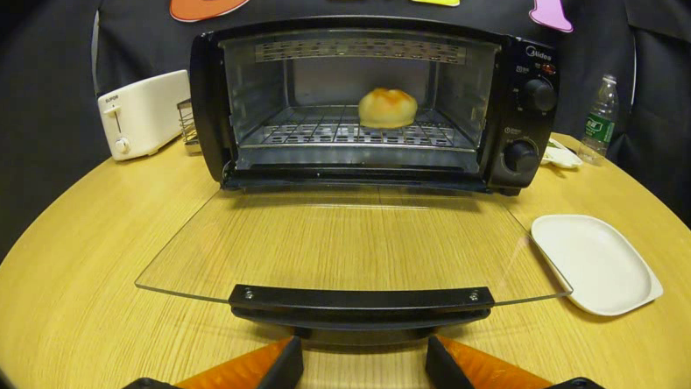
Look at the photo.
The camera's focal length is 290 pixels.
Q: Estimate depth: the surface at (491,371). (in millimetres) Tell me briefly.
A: Roughly 83 millimeters.
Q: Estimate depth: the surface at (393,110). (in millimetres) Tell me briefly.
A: Roughly 294 millimeters.
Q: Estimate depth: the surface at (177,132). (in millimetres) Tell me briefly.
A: Roughly 482 millimeters.
